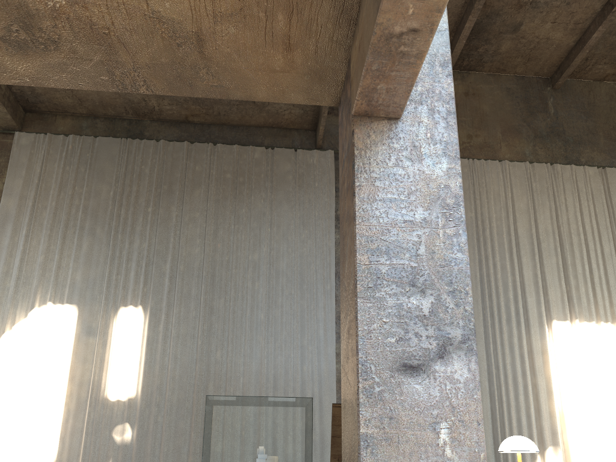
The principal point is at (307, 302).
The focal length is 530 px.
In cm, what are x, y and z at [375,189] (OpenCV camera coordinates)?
(43, -73, 338)

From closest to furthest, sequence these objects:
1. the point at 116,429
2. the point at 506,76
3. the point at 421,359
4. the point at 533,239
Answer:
the point at 421,359 < the point at 116,429 < the point at 533,239 < the point at 506,76

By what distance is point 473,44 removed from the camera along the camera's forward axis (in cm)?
1364

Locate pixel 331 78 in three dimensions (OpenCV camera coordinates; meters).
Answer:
(0.17, -1.67, 3.95)

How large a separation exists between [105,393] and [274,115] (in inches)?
299

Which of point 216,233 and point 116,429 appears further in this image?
point 216,233

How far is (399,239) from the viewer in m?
3.29

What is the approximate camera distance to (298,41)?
11.9 feet

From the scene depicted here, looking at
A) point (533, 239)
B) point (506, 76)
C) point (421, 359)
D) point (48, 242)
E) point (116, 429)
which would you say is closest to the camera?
point (421, 359)

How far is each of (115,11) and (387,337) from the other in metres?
2.70

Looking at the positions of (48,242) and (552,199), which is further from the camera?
(552,199)

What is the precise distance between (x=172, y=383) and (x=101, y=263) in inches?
126

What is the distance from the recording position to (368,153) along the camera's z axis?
346cm

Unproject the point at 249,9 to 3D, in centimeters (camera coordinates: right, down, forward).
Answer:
(-37, -187, 337)

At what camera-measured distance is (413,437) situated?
2.93 metres

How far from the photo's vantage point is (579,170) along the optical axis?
1371 centimetres

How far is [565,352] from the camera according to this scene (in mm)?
12194

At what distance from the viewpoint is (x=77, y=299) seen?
37.8 ft

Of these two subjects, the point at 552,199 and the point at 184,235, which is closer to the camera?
the point at 184,235

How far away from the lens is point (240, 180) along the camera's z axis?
1275cm

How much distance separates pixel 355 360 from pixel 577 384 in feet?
35.1

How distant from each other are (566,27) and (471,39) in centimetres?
229

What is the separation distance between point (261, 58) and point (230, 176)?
30.2 feet
